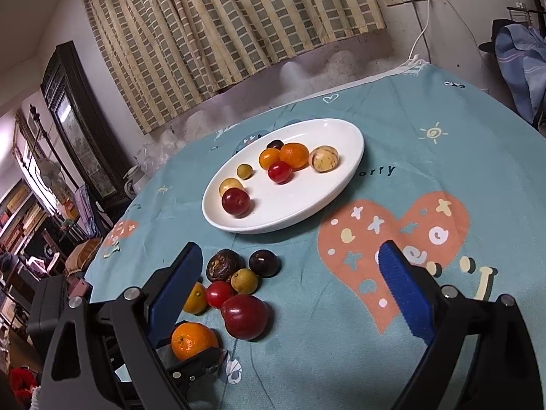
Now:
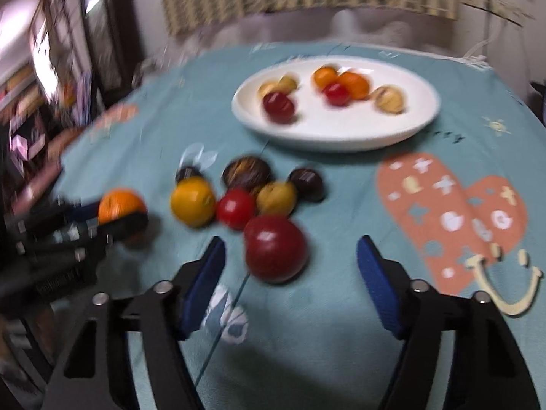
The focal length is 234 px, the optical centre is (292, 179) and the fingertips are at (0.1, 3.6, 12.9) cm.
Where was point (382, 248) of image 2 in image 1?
[321, 298]
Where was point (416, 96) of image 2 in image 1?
[346, 144]
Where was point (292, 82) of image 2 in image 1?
[245, 171]
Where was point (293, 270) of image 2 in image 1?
[259, 329]
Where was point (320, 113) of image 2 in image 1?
[270, 194]
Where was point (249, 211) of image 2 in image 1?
[228, 294]
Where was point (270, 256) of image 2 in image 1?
[241, 324]
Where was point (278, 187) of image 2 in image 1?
[241, 272]
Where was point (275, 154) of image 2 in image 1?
[242, 243]
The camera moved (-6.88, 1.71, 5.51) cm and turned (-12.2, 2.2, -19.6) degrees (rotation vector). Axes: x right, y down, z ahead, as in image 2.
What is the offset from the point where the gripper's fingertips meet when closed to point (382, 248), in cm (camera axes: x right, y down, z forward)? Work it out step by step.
Match in image 1: (321, 298)
Lens distortion: too large to triangulate
Depth ≈ 14.4 cm
Right of the camera ≈ 6.1 cm
Down from the camera ≈ 4.6 cm
Offset = (right, down, depth) - fingertips = (6.1, 4.6, 14.4) - (0.1, 3.6, 12.9) = (6.0, 1.0, 1.5) cm
Would closing now pinch that exact spot? no
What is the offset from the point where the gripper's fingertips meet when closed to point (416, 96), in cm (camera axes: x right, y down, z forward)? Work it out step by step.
Match in image 1: (346, 144)
Lens distortion: too large to triangulate
Depth ≈ 26.1 cm
Right of the camera ≈ 16.3 cm
Down from the camera ≈ -10.9 cm
Offset = (right, down, depth) - fingertips = (16.3, -10.9, 26.1) - (0.1, 3.6, 12.9) = (16.2, -14.5, 13.2) cm
Would closing now pinch that exact spot? no
